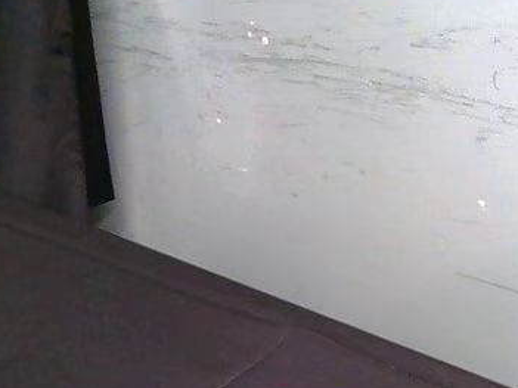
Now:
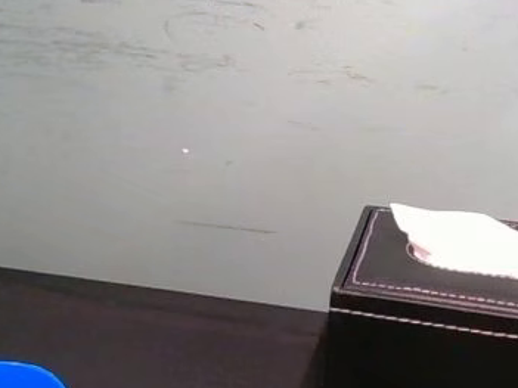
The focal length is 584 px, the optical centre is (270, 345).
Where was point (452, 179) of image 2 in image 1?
out of view
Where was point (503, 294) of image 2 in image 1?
out of view
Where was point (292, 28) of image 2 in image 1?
out of view
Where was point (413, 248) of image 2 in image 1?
out of view
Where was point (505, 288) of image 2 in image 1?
out of view
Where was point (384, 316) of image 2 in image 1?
out of view
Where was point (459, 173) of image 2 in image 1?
out of view
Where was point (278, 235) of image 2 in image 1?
out of view
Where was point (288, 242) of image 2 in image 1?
out of view
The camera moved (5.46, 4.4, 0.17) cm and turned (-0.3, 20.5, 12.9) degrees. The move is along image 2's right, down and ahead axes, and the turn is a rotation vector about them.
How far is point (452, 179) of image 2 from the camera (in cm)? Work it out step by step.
Match in image 1: out of view, so can't triangulate
Depth ≈ 61.8 cm
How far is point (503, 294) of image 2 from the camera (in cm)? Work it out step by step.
Match in image 1: out of view, so can't triangulate
Depth ≈ 27.2 cm
